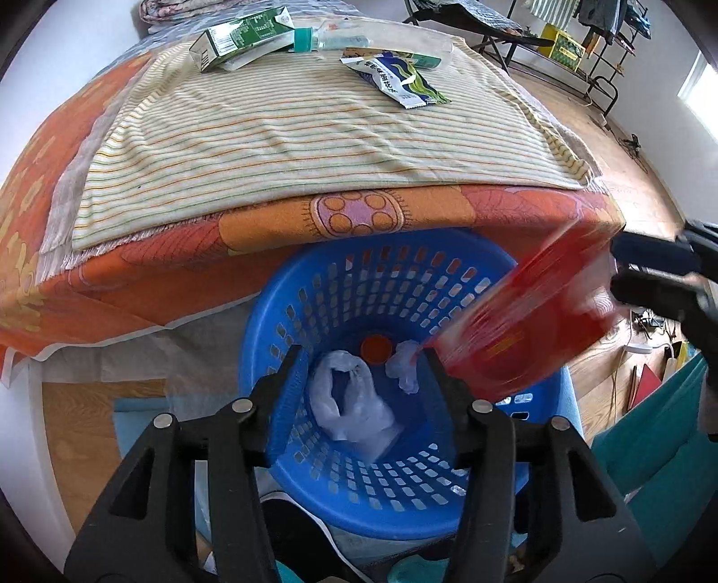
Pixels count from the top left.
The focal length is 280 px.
Report the depth value at pixel (385, 314). Reply in plain English. About 373 mm.
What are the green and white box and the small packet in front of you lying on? They are lying on a cream striped cloth spread over an orange patterned cover.
between pixel (572, 194) and pixel (489, 316) which is further from camera
Reply in plain English. Looks like pixel (572, 194).
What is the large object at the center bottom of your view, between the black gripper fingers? A blue plastic basket
Which is nearest the camera out of the bed at (134, 269) and pixel (487, 183)? Reply in plain English. That would be the bed at (134, 269).
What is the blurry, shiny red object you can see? It looks like a red plastic package or wrapper, blurred by motion.
Let me know the depth of pixel (275, 165). Reply in plain English. It's 158 mm away.
